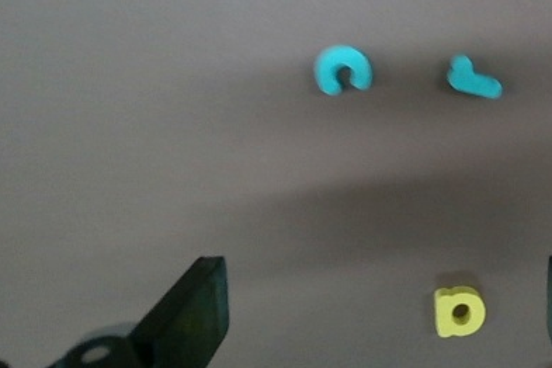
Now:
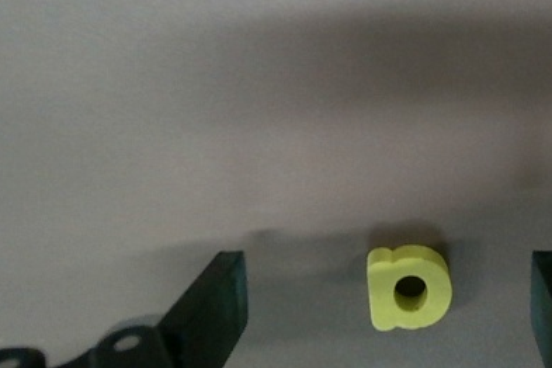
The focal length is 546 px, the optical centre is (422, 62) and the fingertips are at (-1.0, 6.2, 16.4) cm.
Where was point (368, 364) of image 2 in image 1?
[434, 359]
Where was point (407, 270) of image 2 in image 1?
[459, 300]
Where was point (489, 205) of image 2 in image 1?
[506, 262]
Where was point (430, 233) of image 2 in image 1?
[472, 279]
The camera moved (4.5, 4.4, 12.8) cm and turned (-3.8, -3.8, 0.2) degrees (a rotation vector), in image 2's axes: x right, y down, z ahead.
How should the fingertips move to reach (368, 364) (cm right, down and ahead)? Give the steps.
Match in image 1: (434, 359)
Lens distortion: small
Corrected for the turn = (434, 359) rotated by (3.8, 3.8, -0.2) degrees = (470, 315)
Disparity in x = 470 - 368 = 102 px
Pixels from centre = 470 - 422 = 48 px
Depth = (focal length * move right - pixels from centre * move ahead) / disparity = (546 * 4.5 - 48 * 12.8) / 102 = (2457 - 614.4) / 102 = 1842.6 / 102 = 18.1 cm
Right of the camera = (x - centre x) * depth / focal length = (368 - 422) * 18.1 / 546 = -1.8 cm
Down from the camera = (y - centre y) * depth / focal length = (364 - 62) * 18.1 / 546 = 10.0 cm
Offset = (right, down, depth) - fingertips = (-1.8, 10.0, 18.1) - (-1.0, 6.2, 16.4) = (-0.8, 3.8, 1.7) cm
Between the fingers? no
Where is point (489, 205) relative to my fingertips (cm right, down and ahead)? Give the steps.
Match in image 1: (506, 262)
Lens distortion: small
Corrected for the turn = (506, 262) rotated by (3.8, 3.8, -0.2) degrees = (542, 224)
Disparity in x = 542 - 489 = 53 px
Pixels from centre = 542 - 422 = 120 px
Depth = (focal length * move right - pixels from centre * move ahead) / disparity = (546 * 4.5 - 120 * 12.8) / 53 = (2457 - 1536) / 53 = 921 / 53 = 17.4 cm
Right of the camera = (x - centre x) * depth / focal length = (489 - 422) * 17.4 / 546 = 2.1 cm
Down from the camera = (y - centre y) * depth / focal length = (205 - 62) * 17.4 / 546 = 4.6 cm
Offset = (right, down, depth) - fingertips = (2.1, 4.6, 17.4) - (-1.0, 6.2, 16.4) = (3.1, -1.6, 1.0) cm
Between the fingers? maybe
